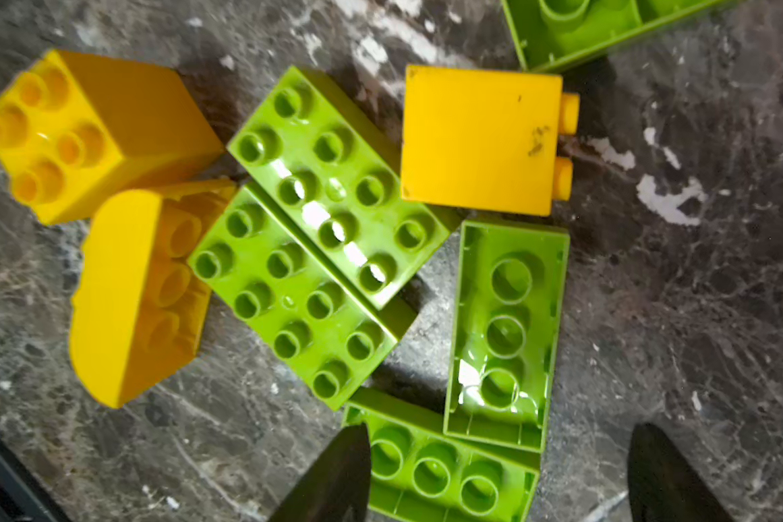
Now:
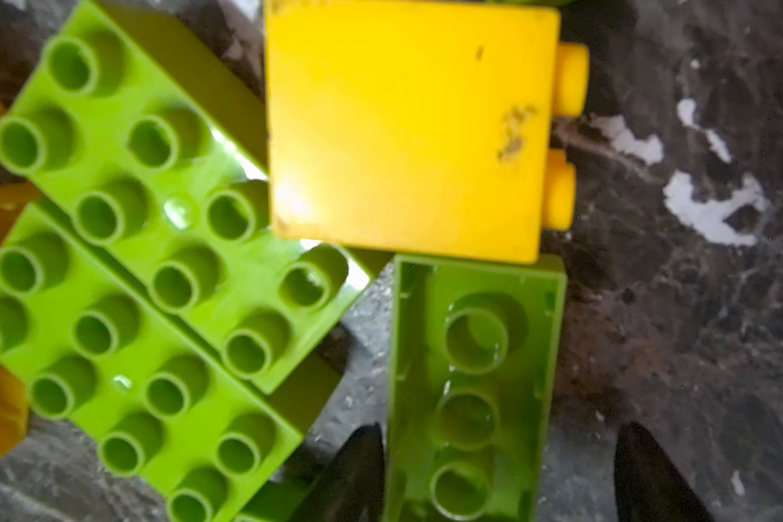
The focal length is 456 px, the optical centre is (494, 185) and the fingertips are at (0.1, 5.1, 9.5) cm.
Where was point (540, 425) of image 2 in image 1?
[552, 338]
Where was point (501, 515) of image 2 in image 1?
[525, 409]
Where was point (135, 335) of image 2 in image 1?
[300, 268]
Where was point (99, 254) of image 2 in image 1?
[283, 216]
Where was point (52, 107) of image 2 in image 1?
[266, 127]
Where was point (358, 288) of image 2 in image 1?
[439, 241]
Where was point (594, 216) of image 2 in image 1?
[590, 204]
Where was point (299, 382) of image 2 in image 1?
[395, 307]
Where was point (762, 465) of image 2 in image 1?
[713, 387]
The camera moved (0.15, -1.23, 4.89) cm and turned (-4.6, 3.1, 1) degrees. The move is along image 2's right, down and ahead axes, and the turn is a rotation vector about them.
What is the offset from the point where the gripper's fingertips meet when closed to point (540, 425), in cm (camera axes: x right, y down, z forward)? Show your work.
Match in image 1: (552, 338)
Lens distortion: small
Without the rotation = (552, 338) rotated by (4.6, -3.1, -1) degrees = (528, 297)
Disparity in y = 297 - 425 = -128 px
Pixels from centre = 297 - 185 = 112 px
Depth = (focal length * move down - pixels from centre * move ahead) / disparity = (456 * (-1.23) - 112 * 4.89) / (-128) = (-560.88 - 547.68) / (-128) = -1108.56 / (-128) = 8.7 cm
Right of the camera: about 0.9 cm
Down from the camera: about 4.3 cm
From the fingertips = (right, down, depth) - fingertips = (0.9, 4.3, 8.7) - (0.1, 5.1, 9.5) = (0.8, -0.8, -0.8) cm
Would closing now pinch that exact spot? maybe
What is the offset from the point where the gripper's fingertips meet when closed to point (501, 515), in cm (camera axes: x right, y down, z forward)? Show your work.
Match in image 1: (525, 409)
Lens distortion: small
Without the rotation = (525, 409) rotated by (4.6, -3.1, -1) degrees = (503, 364)
Disparity in y = 364 - 515 = -151 px
Pixels from centre = 364 - 185 = 179 px
Depth = (focal length * move down - pixels from centre * move ahead) / disparity = (456 * (-1.23) - 179 * 4.89) / (-151) = (-560.88 - 875.31) / (-151) = -1436.19 / (-151) = 9.5 cm
Right of the camera: about 0.1 cm
Down from the camera: about 6.5 cm
From the fingertips = (right, down, depth) - fingertips = (0.1, 6.5, 9.5) - (0.1, 5.1, 9.5) = (0.0, 1.4, 0.0) cm
Would closing now pinch that exact spot? maybe
